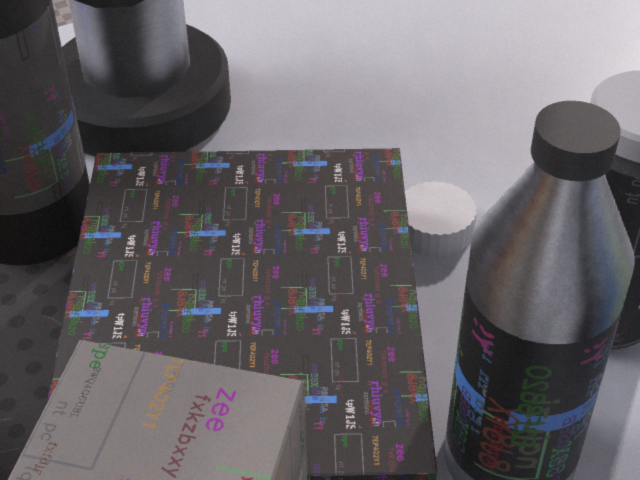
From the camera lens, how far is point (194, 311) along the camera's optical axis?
507 millimetres

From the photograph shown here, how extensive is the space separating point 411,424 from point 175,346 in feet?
0.374

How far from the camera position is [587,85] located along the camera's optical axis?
0.740 meters

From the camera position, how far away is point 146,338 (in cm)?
49.6

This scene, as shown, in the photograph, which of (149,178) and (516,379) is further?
(149,178)

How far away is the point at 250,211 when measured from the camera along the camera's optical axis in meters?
0.557

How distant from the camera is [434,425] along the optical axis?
53.8 cm

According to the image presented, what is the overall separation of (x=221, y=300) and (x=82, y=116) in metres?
0.209

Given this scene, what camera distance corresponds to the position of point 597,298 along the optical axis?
1.327 ft

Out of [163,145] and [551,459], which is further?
[163,145]

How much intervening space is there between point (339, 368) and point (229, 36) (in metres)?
0.373

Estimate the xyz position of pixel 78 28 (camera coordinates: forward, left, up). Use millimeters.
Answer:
(654, 147, 129)

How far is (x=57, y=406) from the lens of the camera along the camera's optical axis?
0.311m

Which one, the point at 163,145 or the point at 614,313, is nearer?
the point at 614,313

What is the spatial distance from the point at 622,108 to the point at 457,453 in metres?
0.175

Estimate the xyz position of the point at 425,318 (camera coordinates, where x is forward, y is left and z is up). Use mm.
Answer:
(589, -58, -43)

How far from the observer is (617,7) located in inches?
31.89
